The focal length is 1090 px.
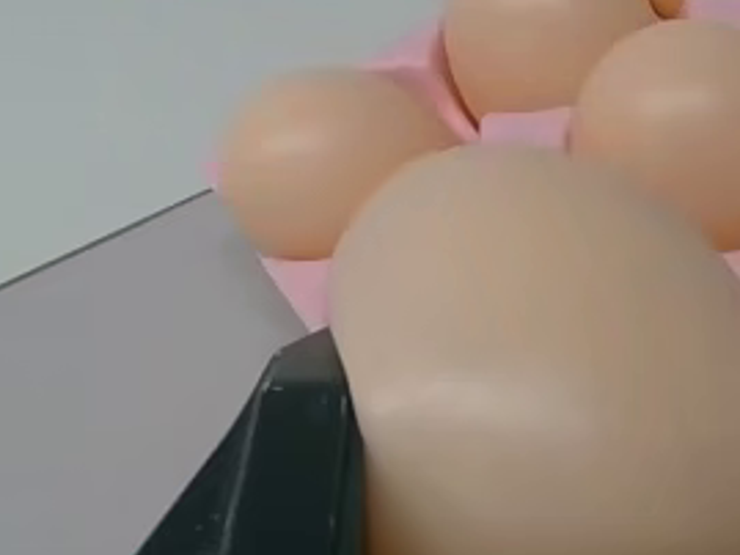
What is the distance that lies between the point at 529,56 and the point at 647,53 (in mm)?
29

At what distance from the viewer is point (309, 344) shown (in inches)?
3.44

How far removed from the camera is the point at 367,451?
77 mm

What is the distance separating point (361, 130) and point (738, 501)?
4.93 inches

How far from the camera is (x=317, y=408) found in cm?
7.7

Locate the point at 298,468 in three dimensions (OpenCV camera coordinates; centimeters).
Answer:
(-0.5, 1.2, 7.1)

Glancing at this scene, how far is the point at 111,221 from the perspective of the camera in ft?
0.813

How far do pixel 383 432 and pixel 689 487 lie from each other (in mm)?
21

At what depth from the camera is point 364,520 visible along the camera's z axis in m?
0.074

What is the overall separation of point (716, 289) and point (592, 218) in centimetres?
1.1

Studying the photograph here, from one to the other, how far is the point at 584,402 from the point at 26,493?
15.1 cm

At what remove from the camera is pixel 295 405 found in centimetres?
7.7

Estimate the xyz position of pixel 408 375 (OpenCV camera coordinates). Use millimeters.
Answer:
(3, 7, 78)

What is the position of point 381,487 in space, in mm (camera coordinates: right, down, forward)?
(1, 15, 76)

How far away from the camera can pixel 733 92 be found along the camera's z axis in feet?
0.549

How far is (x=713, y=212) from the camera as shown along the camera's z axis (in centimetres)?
16.4

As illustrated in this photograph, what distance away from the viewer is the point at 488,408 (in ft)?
0.244
